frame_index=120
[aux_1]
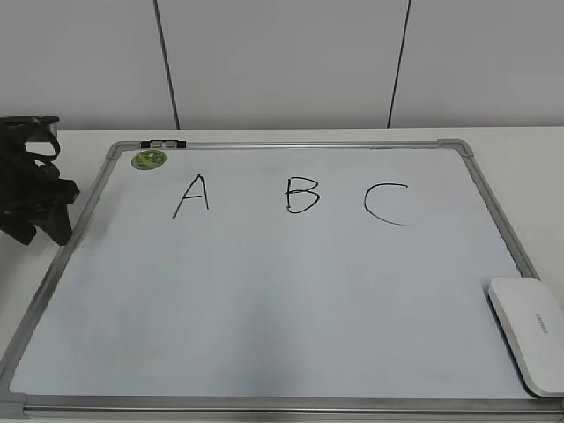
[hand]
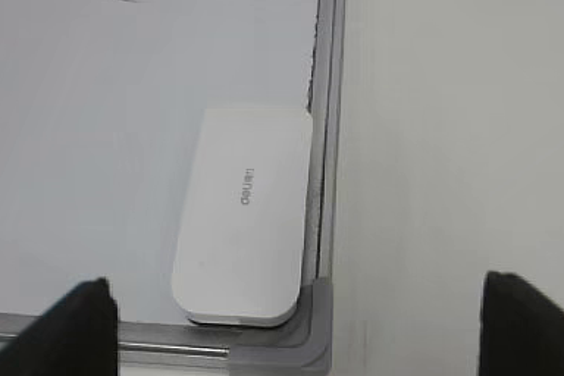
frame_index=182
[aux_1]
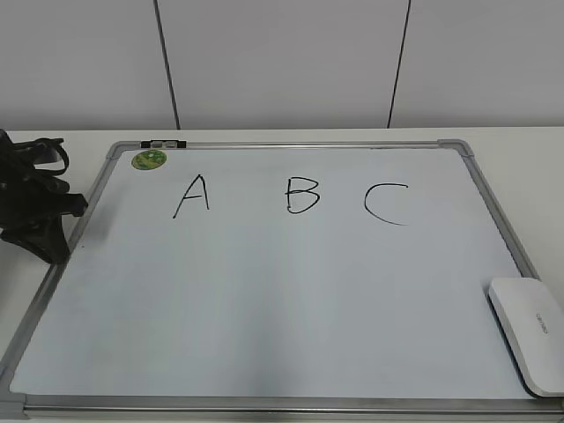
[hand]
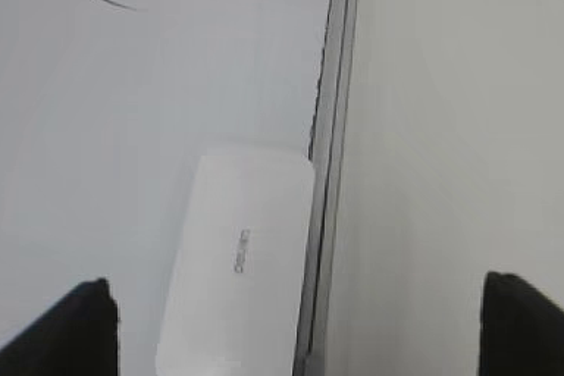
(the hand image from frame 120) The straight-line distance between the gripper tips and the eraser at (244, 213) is 25.9 centimetres.
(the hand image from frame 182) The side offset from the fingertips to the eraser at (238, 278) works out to 2.6 centimetres left.
